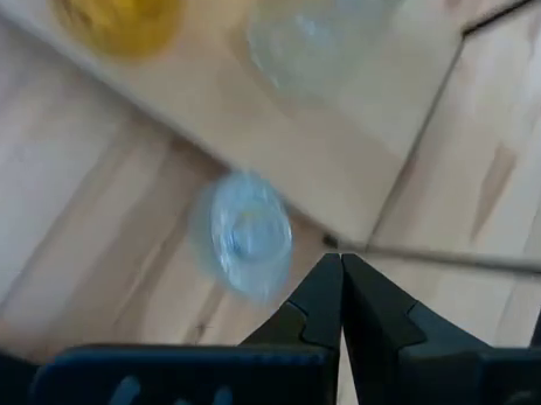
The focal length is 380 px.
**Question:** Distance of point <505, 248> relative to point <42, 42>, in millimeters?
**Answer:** Estimated: 410 mm.

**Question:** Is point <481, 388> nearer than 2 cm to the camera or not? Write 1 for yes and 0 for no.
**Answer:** 0

